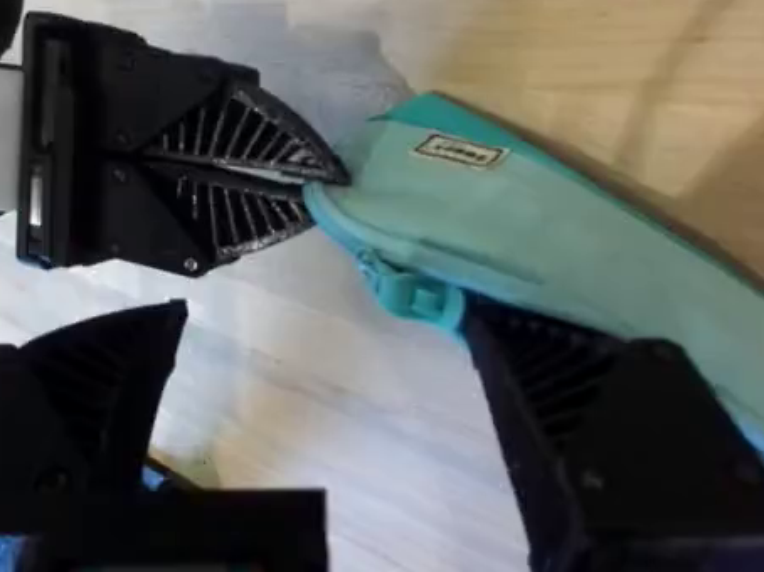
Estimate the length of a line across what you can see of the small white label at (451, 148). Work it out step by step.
Physical size ≈ 3.2 cm
Opposite edges: (421, 142), (500, 159)
Size in pixels = sqrt((500 - 421)^2 + (159 - 142)^2) = 81 px
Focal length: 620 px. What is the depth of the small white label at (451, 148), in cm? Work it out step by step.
Depth = focal length * physical size / size in pixels = 620 * 3.2 / 81 = 24.5 cm
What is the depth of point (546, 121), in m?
0.263
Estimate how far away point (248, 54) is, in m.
0.351
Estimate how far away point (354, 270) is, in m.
0.347
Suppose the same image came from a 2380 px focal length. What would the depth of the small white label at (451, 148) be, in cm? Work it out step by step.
Depth = focal length * physical size / size in pixels = 2380 * 3.2 / 81 = 94.0 cm
